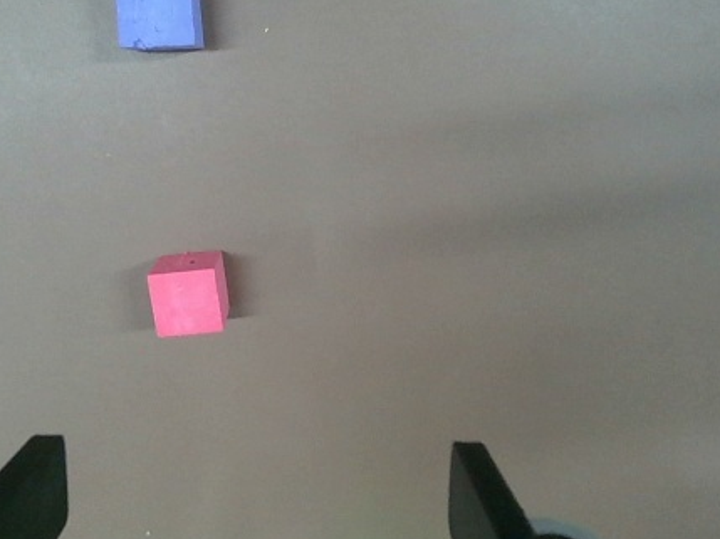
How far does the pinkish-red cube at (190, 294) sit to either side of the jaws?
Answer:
Left: 0.087 m.
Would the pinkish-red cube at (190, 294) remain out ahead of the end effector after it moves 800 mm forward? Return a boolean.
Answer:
False
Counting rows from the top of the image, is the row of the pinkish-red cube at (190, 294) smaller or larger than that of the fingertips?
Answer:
Smaller.
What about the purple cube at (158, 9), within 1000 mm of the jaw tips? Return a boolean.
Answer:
True
